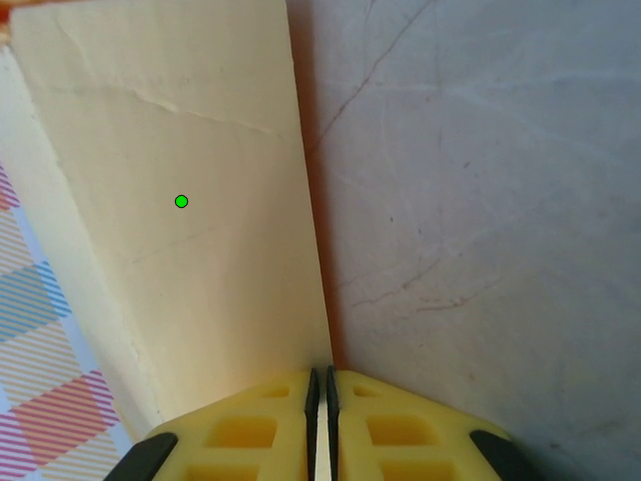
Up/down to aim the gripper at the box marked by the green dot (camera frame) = up
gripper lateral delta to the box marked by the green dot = left by 1.0in
